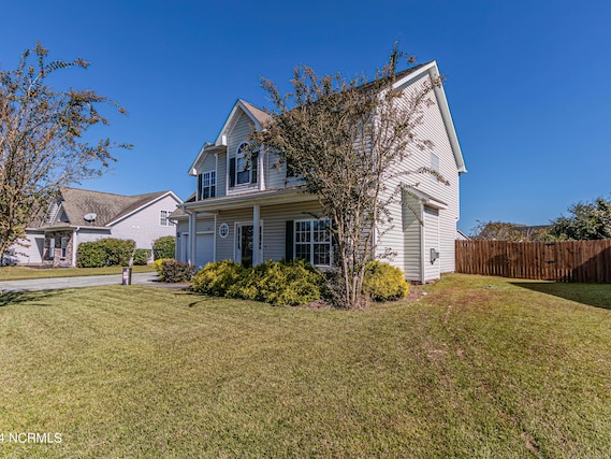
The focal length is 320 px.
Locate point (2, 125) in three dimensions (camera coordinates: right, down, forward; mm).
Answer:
(-6820, -2350, 7241)

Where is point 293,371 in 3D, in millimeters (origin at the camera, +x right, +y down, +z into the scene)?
(-149, 1814, 4069)

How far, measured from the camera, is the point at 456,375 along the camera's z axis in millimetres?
3830

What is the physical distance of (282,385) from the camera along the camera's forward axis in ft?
12.1

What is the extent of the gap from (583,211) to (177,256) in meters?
24.6

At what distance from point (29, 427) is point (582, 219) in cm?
2161

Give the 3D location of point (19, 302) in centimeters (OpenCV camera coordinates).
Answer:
(-843, 215, 948)

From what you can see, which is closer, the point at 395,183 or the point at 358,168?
the point at 358,168

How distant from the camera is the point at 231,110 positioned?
50.6 ft

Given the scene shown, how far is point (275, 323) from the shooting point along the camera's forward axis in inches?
261

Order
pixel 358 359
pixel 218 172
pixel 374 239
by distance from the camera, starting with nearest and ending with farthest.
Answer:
pixel 358 359, pixel 374 239, pixel 218 172

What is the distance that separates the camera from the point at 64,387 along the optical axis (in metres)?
3.75

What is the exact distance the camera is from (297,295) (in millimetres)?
8863

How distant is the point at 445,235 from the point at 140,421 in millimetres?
14619

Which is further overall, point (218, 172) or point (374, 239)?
point (218, 172)

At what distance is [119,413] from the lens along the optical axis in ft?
10.3

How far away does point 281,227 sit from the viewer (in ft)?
44.3

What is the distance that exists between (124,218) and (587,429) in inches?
1214

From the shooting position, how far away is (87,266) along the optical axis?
24.7 m

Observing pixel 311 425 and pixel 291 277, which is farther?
pixel 291 277

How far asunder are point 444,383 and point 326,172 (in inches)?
226

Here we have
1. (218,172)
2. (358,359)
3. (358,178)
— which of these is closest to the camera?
(358,359)

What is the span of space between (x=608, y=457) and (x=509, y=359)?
6.30 ft
